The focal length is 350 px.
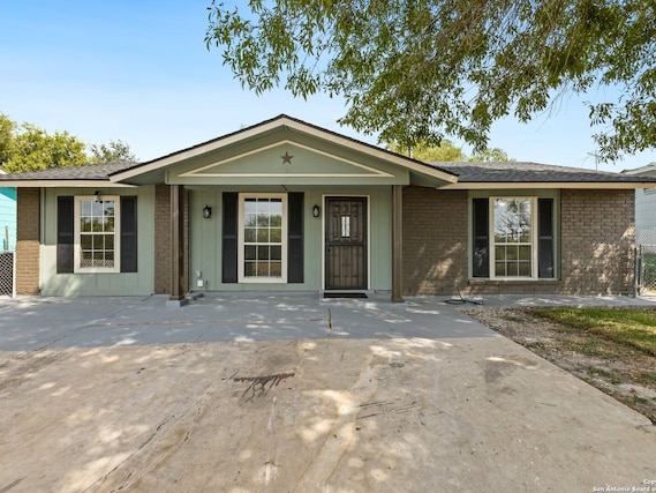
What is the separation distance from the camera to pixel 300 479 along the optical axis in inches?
82.3

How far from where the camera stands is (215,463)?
7.32ft

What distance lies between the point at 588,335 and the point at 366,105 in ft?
17.1

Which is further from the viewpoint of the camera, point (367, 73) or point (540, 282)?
point (540, 282)

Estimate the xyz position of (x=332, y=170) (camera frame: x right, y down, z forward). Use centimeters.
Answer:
(9, -153, 698)

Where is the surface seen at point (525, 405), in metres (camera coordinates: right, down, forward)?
(1.69, 1.37, 3.01)

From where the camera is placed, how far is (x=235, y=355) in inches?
168

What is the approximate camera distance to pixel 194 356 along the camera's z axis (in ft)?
13.8

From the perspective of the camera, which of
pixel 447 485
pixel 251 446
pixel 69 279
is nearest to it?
pixel 447 485

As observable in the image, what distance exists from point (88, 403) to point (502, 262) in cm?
852

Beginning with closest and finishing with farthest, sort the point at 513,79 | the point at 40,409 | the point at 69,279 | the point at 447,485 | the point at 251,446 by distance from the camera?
1. the point at 447,485
2. the point at 251,446
3. the point at 40,409
4. the point at 513,79
5. the point at 69,279

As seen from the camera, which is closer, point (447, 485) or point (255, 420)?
point (447, 485)

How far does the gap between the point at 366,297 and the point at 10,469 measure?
6.29 meters

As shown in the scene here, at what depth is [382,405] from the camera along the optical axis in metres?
2.99

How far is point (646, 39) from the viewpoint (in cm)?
552

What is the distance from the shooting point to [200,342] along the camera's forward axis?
4759mm

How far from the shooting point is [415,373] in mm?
3701

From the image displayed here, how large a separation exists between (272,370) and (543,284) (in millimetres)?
7472

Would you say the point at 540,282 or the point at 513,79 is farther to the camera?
the point at 540,282

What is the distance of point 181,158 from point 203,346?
392 cm

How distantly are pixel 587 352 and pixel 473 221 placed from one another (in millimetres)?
4493

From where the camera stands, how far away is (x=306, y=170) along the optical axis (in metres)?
6.97

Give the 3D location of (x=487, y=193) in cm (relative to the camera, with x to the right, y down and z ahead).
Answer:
(384, -129, 845)
